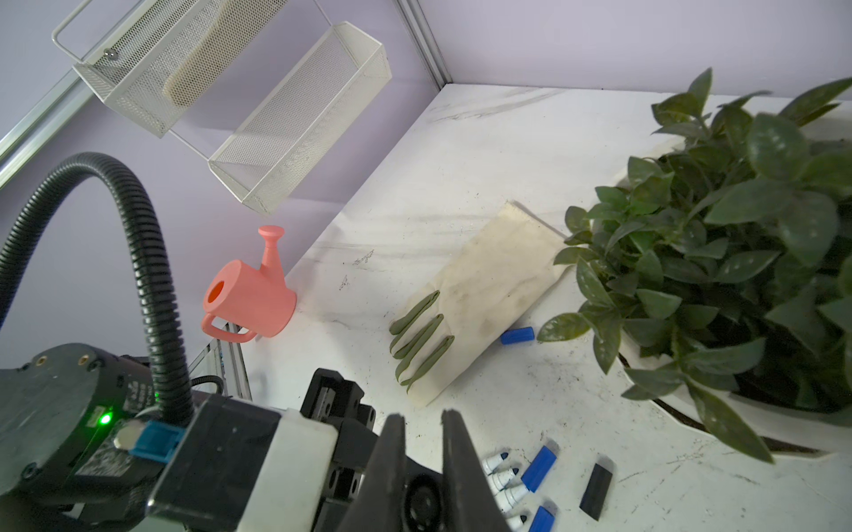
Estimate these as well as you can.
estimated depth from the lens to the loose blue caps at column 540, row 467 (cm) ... 25
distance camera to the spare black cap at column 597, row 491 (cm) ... 23
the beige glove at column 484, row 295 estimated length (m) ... 0.26
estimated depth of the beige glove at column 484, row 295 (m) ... 0.36
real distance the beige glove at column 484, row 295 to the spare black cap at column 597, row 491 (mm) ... 189
